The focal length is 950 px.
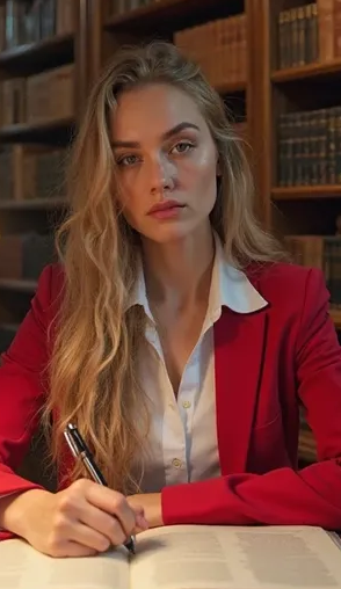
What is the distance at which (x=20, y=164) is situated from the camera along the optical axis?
3838mm

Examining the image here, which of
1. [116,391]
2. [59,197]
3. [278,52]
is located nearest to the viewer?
[116,391]

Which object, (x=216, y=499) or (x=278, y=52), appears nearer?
(x=216, y=499)

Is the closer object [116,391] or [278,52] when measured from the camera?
[116,391]

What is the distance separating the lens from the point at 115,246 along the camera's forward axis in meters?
1.58

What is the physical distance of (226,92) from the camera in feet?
9.45

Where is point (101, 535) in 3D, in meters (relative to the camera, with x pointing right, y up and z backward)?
(-0.08, -0.27, -1.07)

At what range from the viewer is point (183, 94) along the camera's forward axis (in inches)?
62.3

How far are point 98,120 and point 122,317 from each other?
1.07ft

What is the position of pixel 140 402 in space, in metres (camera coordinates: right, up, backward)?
(-0.05, -0.17, -1.49)

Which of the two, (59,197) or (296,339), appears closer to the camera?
(296,339)

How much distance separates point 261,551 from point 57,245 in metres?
0.79

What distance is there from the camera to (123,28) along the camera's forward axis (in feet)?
11.1

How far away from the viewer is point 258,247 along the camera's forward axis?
1.68m

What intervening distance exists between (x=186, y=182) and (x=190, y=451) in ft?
1.40

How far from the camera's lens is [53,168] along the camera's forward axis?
3.65 m

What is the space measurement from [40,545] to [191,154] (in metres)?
0.71

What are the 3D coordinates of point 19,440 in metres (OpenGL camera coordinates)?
(-0.23, -0.22, -1.46)

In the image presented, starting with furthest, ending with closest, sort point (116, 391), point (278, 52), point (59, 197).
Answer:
point (59, 197) → point (278, 52) → point (116, 391)

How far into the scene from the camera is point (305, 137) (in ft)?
8.49

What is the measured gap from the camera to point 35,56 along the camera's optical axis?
12.8 feet

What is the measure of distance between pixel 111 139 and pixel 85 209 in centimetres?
13

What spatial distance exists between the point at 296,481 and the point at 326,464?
0.21ft
